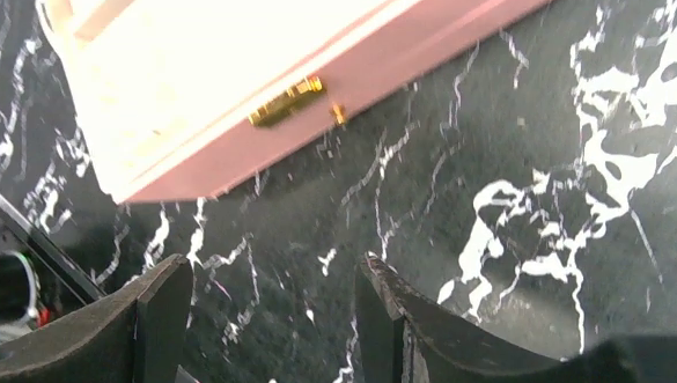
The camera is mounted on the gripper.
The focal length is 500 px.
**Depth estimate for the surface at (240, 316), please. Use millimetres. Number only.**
318

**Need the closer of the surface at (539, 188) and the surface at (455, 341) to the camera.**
surface at (455, 341)

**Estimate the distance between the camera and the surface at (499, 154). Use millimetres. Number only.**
243

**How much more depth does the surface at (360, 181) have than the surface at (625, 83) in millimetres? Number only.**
57

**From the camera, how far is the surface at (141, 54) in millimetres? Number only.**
251

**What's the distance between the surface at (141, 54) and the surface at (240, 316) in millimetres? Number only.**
169

